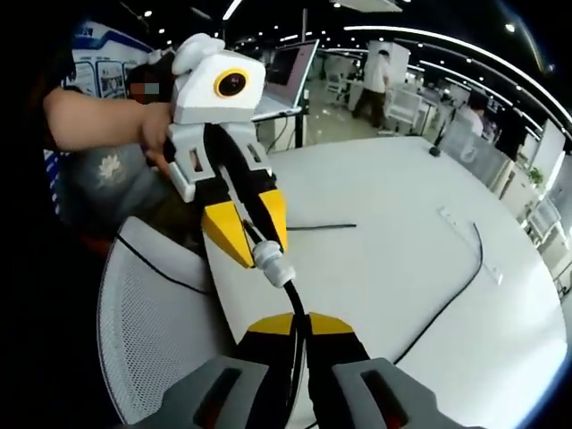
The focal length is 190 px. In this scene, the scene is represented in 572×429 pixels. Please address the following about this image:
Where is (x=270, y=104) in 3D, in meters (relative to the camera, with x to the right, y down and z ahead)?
(-0.080, -0.395, 0.541)

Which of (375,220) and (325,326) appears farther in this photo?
(375,220)

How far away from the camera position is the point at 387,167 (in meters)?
0.572

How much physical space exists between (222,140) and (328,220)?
0.967ft

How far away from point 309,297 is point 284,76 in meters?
0.663

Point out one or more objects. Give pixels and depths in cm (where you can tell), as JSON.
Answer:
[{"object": "gland", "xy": [271, 259], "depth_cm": 11.7}, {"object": "cable", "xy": [295, 303]}]

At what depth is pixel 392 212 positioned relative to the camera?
425mm

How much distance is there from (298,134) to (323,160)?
0.227 meters

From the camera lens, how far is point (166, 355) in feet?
0.496

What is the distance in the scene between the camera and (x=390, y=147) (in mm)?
697

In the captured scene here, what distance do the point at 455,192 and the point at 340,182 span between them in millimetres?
478

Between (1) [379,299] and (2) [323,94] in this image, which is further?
(2) [323,94]

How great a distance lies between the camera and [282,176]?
1.663 feet

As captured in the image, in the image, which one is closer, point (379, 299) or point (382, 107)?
point (379, 299)

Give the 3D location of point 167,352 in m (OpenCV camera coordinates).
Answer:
(-0.160, 0.164, 0.155)

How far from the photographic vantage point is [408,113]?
207.0 cm

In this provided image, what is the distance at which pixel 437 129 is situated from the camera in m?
3.182

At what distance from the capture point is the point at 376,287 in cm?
29.7
